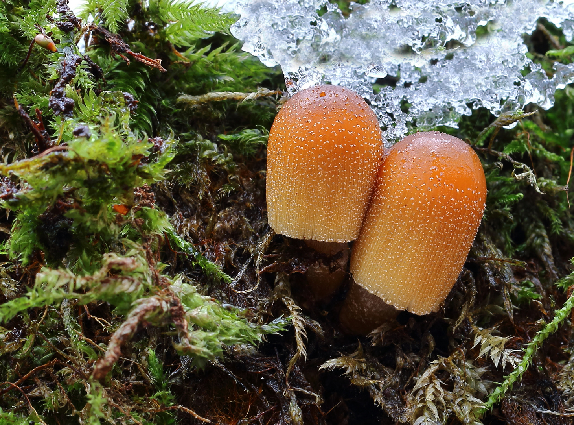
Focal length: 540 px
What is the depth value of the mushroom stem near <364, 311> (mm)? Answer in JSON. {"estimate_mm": 60}
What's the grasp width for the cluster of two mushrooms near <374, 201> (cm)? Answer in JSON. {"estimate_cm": 2.3}
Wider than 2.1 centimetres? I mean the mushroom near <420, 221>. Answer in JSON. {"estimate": false}
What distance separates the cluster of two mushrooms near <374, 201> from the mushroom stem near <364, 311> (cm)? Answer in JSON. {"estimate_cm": 1.4}
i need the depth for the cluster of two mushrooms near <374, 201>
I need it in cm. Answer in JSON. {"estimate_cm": 5.4}
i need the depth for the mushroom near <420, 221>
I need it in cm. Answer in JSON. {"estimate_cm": 5.0}
